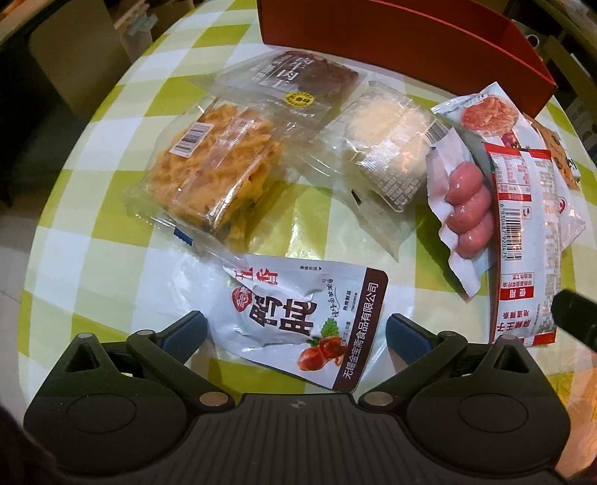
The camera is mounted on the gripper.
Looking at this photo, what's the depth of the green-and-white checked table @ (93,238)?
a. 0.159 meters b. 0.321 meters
a
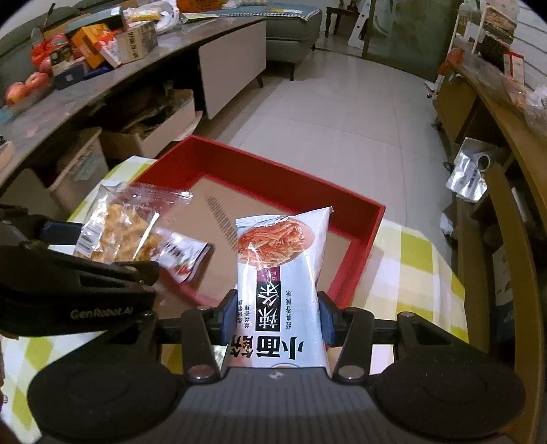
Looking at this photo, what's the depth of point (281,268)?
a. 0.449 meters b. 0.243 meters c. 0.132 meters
c
